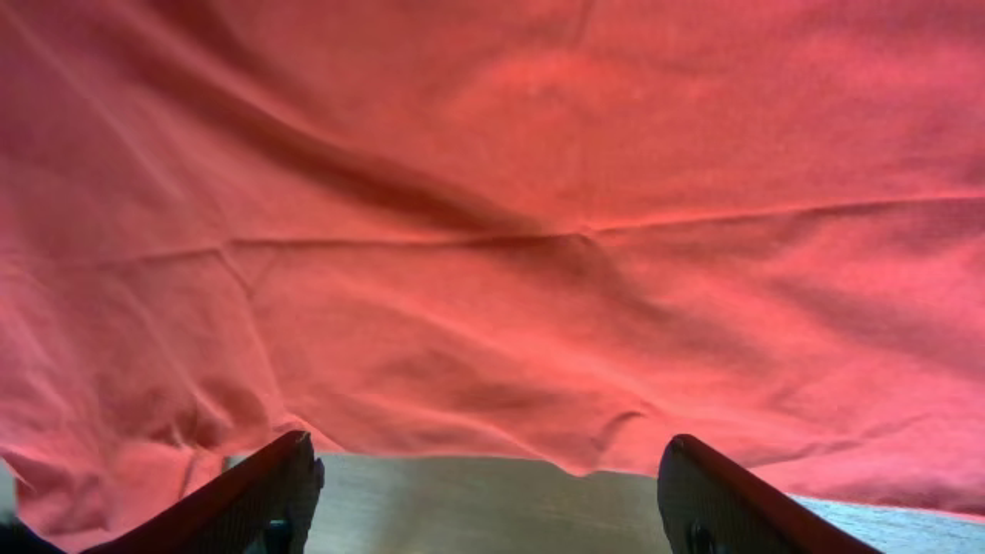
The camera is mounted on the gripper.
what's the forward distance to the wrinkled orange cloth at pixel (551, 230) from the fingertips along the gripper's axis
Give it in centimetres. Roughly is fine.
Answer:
The wrinkled orange cloth at pixel (551, 230): 11 cm.
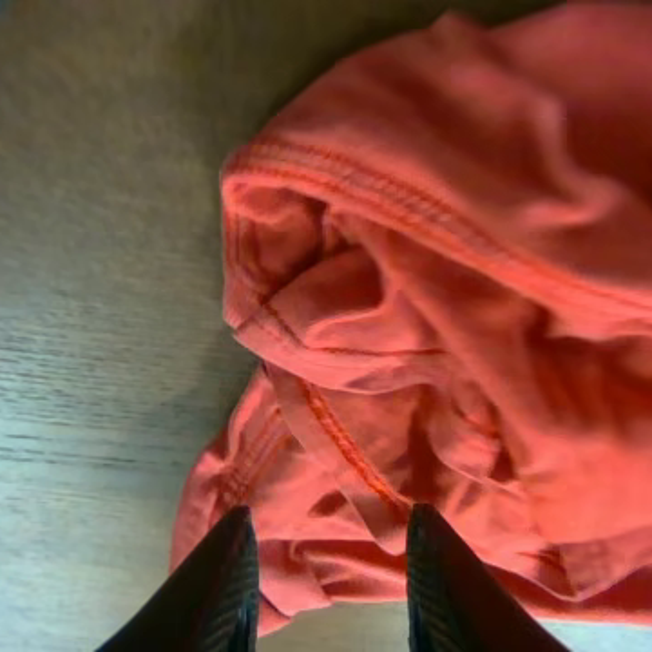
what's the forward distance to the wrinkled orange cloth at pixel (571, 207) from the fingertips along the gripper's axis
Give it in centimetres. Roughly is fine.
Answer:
The wrinkled orange cloth at pixel (571, 207): 5 cm.
